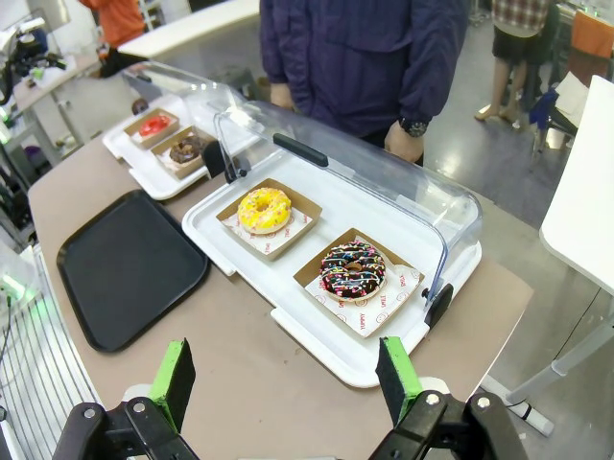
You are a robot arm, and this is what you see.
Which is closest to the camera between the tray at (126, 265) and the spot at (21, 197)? the tray at (126, 265)
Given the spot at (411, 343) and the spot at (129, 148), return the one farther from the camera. the spot at (129, 148)
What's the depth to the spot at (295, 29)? 655 millimetres
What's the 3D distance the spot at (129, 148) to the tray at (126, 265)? 427 millimetres
